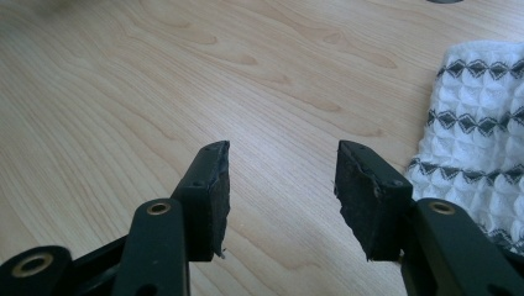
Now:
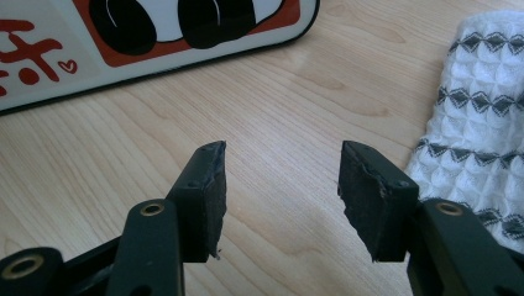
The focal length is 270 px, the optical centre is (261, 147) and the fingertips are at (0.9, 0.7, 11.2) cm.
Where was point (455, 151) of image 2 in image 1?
[445, 169]
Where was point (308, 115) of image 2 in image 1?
[307, 136]
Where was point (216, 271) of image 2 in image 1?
[220, 286]
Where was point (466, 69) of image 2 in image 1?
[452, 93]
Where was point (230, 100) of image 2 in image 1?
[234, 122]
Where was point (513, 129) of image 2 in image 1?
[497, 149]
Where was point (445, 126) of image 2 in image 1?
[435, 146]
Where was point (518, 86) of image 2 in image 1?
[500, 109]
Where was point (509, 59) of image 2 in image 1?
[491, 84]
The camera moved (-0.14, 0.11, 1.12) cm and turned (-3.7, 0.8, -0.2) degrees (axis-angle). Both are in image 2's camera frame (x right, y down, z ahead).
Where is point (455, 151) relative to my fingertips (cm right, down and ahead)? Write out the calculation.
Same point in image 1: (445, 169)
Lens distortion: small
With the camera's turn undone = (445, 169) rotated by (3.7, -0.8, 0.2) degrees = (439, 152)
Shift in x = 439 − 455 = -16 px
Pixels from centre = 439 − 261 = 178 px
Depth = (focal length × move right − pixels from centre × move ahead) ÷ shift = (270 × (-0.14) − 178 × 1.12) ÷ (-16) = (-37.8 − 199.36) ÷ (-16) = -237.16 ÷ (-16) = 14.8 cm
Right of the camera ≈ 10.8 cm
Down from the camera ≈ 0.2 cm
Offset = (right, down, depth) − fingertips = (10.8, 0.2, 14.8) − (0.9, 0.7, 11.2) = (9.9, -0.5, 3.6) cm
If I closed now, would that point be between the fingertips? no
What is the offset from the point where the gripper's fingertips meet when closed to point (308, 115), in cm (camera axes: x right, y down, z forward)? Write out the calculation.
Same point in image 1: (307, 136)
Lens distortion: small
With the camera's turn undone = (307, 136) rotated by (3.7, -0.8, 0.2) degrees = (303, 119)
Shift in x = 303 − 308 = -5 px, too small to triangulate
Estimated depth ≈ 17.9 cm
Right of the camera = (x − centre x) × depth ÷ focal length = (308 − 261) × 17.9 ÷ 270 = 3.1 cm
Down from the camera = (y − centre y) × depth ÷ focal length = (115 − 147) × 17.9 ÷ 270 = -2.1 cm
Offset = (right, down, depth) − fingertips = (3.1, -2.1, 17.9) − (0.9, 0.7, 11.2) = (2.2, -2.8, 6.7) cm
If I closed now, would that point be between the fingertips? no
